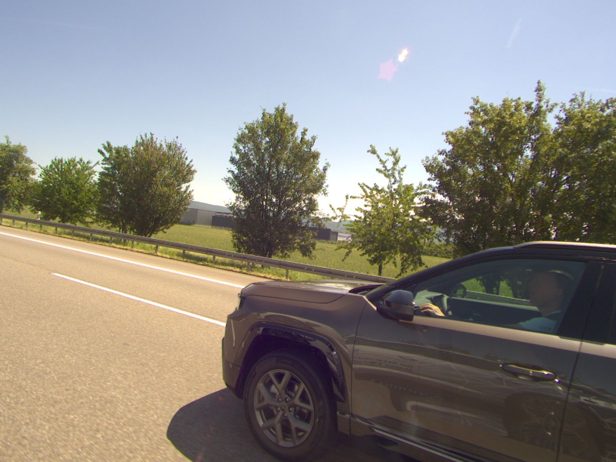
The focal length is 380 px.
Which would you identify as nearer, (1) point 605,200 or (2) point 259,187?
(1) point 605,200

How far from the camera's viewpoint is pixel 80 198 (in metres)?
33.6

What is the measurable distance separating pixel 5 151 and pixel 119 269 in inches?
1390

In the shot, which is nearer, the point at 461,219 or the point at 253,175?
the point at 461,219

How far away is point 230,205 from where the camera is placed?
809 inches

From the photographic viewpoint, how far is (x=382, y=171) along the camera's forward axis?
1744 cm

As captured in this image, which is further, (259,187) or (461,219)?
(259,187)

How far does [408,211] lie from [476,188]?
3332 millimetres

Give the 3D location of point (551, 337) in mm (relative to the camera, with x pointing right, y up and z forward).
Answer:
(2042, -860, 3212)

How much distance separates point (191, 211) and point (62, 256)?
14332 mm

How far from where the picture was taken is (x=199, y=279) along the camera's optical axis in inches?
461

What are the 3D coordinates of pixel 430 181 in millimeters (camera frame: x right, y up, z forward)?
(5530, 2143, 17373)

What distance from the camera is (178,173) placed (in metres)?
26.7

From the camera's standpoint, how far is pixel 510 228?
1587cm

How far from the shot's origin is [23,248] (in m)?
13.7

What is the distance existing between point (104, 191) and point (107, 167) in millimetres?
2305

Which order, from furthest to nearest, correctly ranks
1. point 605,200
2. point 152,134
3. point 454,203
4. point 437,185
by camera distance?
point 152,134 → point 437,185 → point 454,203 → point 605,200

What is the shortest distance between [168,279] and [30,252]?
6.06 metres

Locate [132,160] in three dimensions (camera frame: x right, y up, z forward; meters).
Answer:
(-12.09, 4.64, 26.00)

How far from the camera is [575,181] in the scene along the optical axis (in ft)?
45.6

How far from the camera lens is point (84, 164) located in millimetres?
34652

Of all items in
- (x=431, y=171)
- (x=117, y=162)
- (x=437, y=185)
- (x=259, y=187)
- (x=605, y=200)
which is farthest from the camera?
(x=117, y=162)

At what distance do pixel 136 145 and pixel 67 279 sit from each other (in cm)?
2087
